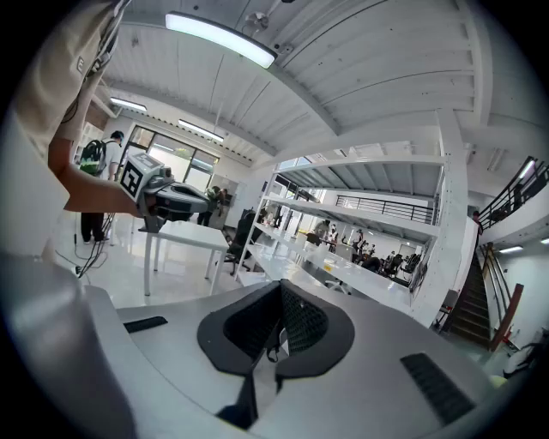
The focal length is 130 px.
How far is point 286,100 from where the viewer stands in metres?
1.543

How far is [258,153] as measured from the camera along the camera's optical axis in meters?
3.976

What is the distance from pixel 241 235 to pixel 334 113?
2365 millimetres

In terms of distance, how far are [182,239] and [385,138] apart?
8.213 feet

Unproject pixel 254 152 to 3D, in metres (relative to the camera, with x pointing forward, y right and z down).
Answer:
(3.951, -0.848, -2.213)

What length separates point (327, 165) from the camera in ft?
3.630

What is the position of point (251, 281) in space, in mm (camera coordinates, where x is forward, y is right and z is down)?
(1823, -427, 946)

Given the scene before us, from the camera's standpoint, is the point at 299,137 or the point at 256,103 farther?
the point at 299,137

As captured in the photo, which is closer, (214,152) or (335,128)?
(335,128)

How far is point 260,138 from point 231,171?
2.133 meters

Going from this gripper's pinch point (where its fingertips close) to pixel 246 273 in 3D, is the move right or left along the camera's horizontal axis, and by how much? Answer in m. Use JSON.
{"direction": "left", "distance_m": 0.541}

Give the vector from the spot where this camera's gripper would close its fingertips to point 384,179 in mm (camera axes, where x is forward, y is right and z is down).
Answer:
(846, 947, -409)

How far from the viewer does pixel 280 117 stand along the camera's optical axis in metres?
1.992

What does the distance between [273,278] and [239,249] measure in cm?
111.9

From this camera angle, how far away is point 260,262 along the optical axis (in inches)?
60.65

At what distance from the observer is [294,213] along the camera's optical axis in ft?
22.760

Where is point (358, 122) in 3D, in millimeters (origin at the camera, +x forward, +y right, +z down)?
(1412, 1118, -1378)

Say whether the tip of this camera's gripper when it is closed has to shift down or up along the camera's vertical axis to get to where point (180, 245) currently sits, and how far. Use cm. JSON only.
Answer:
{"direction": "down", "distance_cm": 50.7}

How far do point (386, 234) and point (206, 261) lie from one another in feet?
8.987

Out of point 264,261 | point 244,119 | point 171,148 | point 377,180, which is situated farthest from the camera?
point 171,148

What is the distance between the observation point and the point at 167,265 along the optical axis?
62.01 inches

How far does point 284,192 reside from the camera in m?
6.132

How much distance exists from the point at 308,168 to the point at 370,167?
62.4 centimetres

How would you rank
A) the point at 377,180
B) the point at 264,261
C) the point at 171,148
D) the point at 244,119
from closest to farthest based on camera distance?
the point at 377,180 < the point at 264,261 < the point at 244,119 < the point at 171,148

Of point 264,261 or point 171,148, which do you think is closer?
point 264,261

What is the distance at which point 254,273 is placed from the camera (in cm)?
206.3

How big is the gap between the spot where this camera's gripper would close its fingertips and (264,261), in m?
1.540
